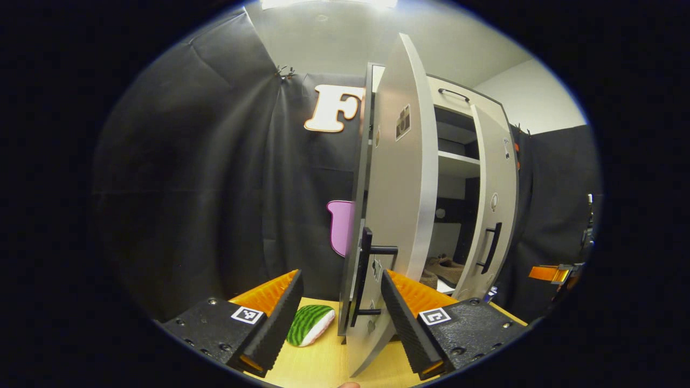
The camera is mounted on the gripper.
> Which one is less deep in the scene, pixel (439, 146) or pixel (392, 188)? Reply in plain English.
Pixel (392, 188) is the nearer one.
> What distance separates pixel (456, 238) from the camera? Reply in plain English.
Approximately 25.8 inches.
> In terms of distance from the camera, does pixel (241, 159) exceed pixel (356, 201)?
Yes
> How far away from the viewer does pixel (252, 140) sit? Reply in plain English.
Around 21.6 inches.
> In this photo, does pixel (206, 196) lie less than 10 inches from the point the shot was taken from?
No
